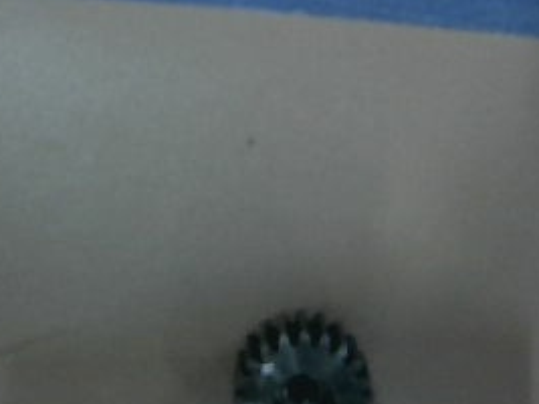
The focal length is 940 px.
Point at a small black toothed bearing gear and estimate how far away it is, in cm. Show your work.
Pixel: (303, 392)
Edge pixels: (235, 387), (370, 387)
Size in pixels = 370 − 235 = 135 px
Real size ≈ 2.2 cm
Distance from the camera = focal length × real size ÷ size in pixels = 940 × 2.2 ÷ 135 = 15.3 cm
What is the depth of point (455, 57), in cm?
15.1
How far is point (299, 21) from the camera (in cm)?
14.9
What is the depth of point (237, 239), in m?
0.153
